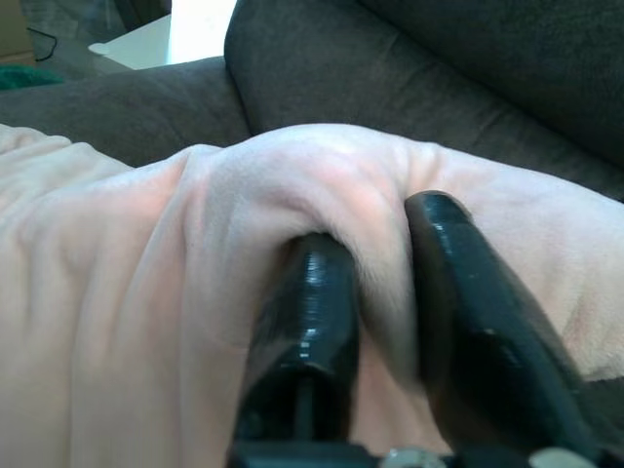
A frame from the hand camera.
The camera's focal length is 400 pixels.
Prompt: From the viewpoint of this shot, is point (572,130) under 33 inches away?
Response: Yes

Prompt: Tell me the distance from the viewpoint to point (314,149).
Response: 3.2 inches

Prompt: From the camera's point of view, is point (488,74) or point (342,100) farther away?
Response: Point (342,100)

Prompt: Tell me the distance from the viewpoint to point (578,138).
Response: 16.1 inches

